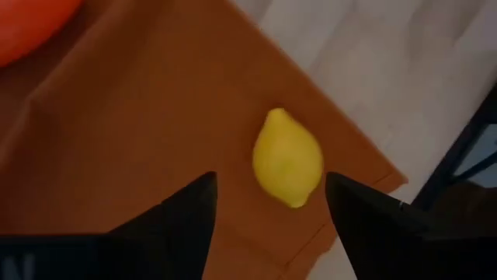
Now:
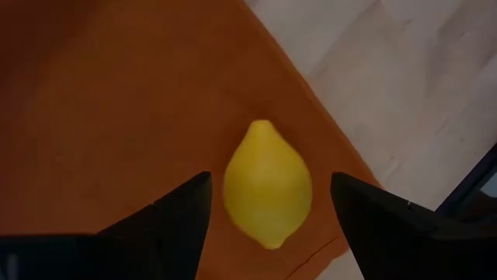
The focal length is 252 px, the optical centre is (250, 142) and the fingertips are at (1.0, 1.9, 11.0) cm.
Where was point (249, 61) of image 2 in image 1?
[259, 64]
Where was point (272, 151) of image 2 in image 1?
[287, 130]
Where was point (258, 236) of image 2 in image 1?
[284, 199]
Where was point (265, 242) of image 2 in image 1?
[290, 201]
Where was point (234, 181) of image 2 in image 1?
[261, 156]
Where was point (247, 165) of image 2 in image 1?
[269, 145]
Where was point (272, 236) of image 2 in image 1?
[296, 195]
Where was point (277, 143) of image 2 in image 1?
[290, 124]
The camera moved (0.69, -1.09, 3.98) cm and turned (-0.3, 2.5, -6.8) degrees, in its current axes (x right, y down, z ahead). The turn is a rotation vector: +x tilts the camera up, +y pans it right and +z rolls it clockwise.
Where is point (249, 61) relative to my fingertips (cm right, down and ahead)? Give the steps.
In image 1: (259, 64)
Lens distortion: small
Without the rotation = (259, 64) rotated by (0.3, -2.5, 6.8) degrees = (257, 64)
Shift in x = 257 − 249 = 8 px, too small to triangulate
Depth ≈ 13.6 cm
Right of the camera = (x − centre x) × depth ÷ focal length = (249 − 250) × 13.6 ÷ 252 = -0.1 cm
Down from the camera = (y − centre y) × depth ÷ focal length = (61 − 142) × 13.6 ÷ 252 = -4.4 cm
Offset = (right, down, depth) − fingertips = (-0.1, -4.4, 13.6) − (1.0, 1.9, 11.0) = (-1.1, -6.3, 2.6) cm
If I closed now, would that point be between the fingertips? no
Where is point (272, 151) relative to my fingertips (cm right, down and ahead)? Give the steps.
In image 1: (287, 130)
Lens distortion: small
Without the rotation = (287, 130) rotated by (0.3, -2.5, 6.8) degrees = (277, 133)
Shift in y = 133 − 151 = -18 px
Pixels from centre = 133 − 142 = -9 px
Depth = (focal length × move down − pixels from centre × move ahead) ÷ shift = (252 × (-1.09) − (-9) × 3.98) ÷ (-18) = (-274.68 − (-35.82)) ÷ (-18) = -238.86 ÷ (-18) = 13.3 cm
Right of the camera = (x − centre x) × depth ÷ focal length = (272 − 250) × 13.3 ÷ 252 = 1.2 cm
Down from the camera = (y − centre y) × depth ÷ focal length = (151 − 142) × 13.3 ÷ 252 = 0.5 cm
Offset = (right, down, depth) − fingertips = (1.2, 0.5, 13.3) − (1.0, 1.9, 11.0) = (0.2, -1.4, 2.3) cm
If I closed now, would that point be between the fingertips? no
